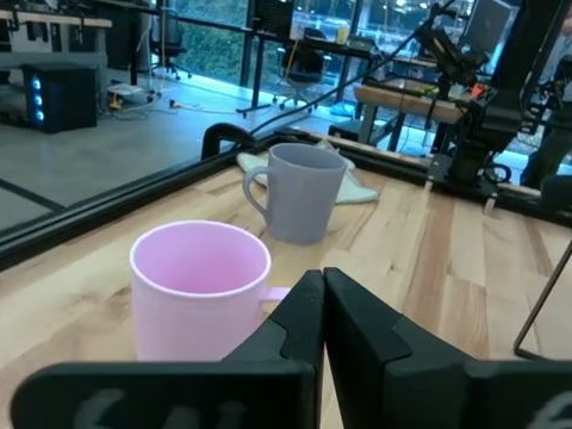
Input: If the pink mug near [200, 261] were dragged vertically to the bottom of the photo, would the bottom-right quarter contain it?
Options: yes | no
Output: no
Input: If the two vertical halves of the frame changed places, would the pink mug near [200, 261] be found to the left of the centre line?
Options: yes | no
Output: no
